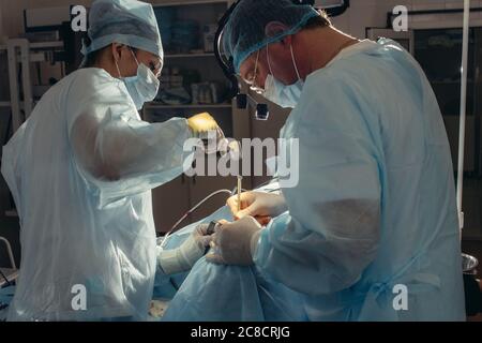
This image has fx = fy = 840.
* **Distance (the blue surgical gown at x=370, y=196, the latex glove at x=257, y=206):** 1.4 ft
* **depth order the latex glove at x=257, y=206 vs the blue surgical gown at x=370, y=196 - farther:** the latex glove
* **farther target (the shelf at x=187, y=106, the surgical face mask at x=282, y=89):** the shelf
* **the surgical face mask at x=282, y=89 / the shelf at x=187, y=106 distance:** 7.6 ft
